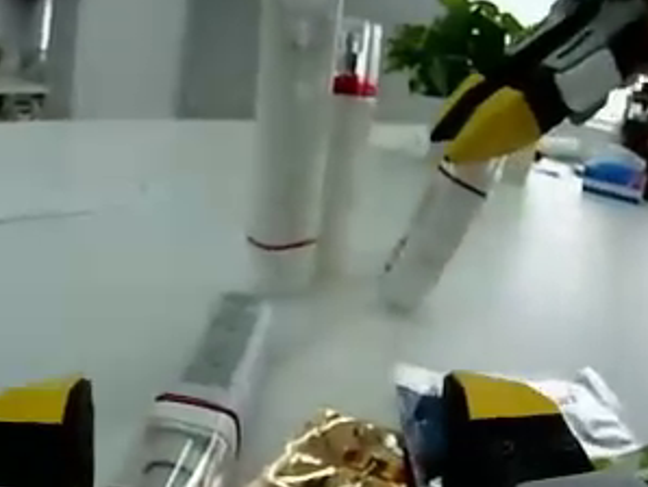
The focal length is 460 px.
Prompt: So how far away from us is the point at (140, 168) in this picture in centimetres?
Response: 51.0

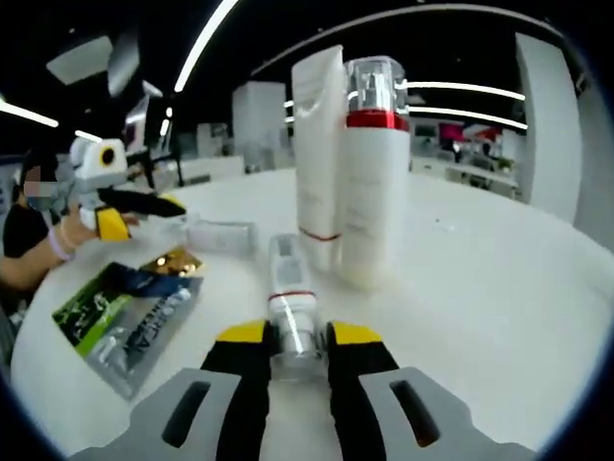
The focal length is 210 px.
Prompt: So how far away from us is the point at (393, 229) in this picture in centimetres?
Response: 13.3

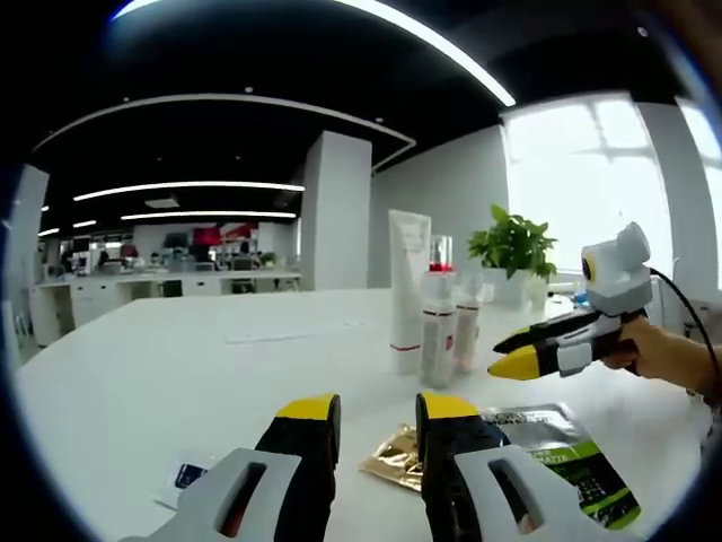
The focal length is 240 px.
Prompt: So how far away from us is the point at (531, 146) in this picture in centimetres?
Response: 171.8

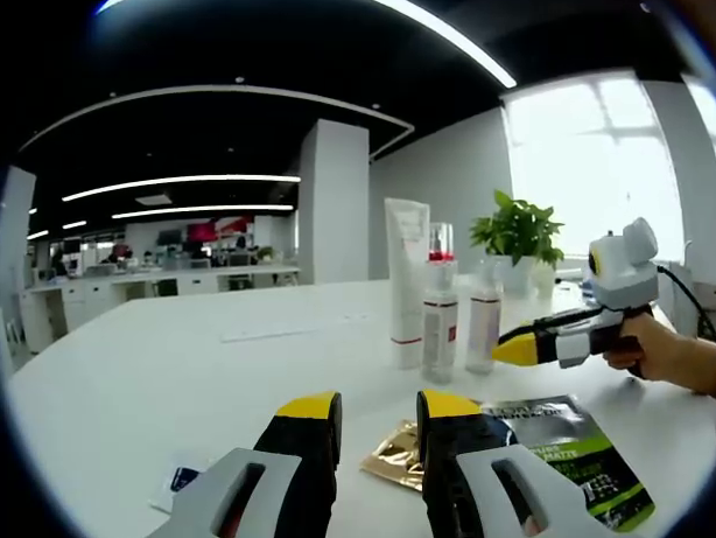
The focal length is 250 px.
Prompt: So how far away from us is the point at (405, 347) in this picture in centimetres?
Response: 25.5

